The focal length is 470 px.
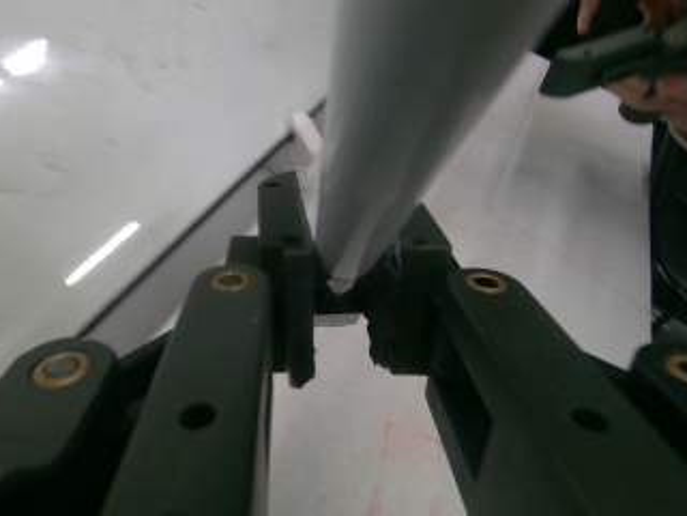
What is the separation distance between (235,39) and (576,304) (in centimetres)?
22.2

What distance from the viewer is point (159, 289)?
0.597ft

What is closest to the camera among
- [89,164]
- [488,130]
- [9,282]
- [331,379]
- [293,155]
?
[9,282]

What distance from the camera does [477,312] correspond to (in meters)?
0.075

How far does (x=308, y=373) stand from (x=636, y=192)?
365 millimetres

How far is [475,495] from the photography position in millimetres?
70

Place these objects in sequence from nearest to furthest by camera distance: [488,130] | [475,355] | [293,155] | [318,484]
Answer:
[475,355]
[318,484]
[293,155]
[488,130]

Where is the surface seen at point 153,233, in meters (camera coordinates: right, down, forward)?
(-0.065, -0.009, 0.155)

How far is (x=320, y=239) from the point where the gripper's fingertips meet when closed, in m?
0.028

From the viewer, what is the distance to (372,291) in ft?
0.315

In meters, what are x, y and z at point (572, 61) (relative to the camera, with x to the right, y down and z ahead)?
(0.094, -0.082, 0.202)

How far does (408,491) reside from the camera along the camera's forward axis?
17.1cm

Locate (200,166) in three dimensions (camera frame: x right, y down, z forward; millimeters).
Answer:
(-55, -35, 174)

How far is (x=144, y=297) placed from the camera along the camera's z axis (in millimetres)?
177

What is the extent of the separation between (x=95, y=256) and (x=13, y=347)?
34 mm

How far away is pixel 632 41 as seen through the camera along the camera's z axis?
204 mm

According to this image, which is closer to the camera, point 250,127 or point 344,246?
point 344,246

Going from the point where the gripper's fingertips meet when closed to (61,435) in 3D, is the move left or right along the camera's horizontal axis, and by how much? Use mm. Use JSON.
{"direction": "left", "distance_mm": 26}

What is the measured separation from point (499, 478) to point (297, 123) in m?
0.181

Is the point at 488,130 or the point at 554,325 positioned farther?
the point at 488,130

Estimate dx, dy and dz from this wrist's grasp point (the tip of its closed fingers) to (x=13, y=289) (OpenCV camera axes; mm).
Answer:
(-84, 13, 11)

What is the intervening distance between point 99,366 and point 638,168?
0.437 meters

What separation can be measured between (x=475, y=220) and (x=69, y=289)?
218 millimetres

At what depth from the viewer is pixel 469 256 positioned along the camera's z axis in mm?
258

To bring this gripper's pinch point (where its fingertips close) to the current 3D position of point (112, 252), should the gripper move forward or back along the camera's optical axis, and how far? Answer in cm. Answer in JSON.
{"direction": "forward", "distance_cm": 3.5}

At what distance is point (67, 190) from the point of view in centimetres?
13.2

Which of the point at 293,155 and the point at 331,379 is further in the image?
the point at 293,155
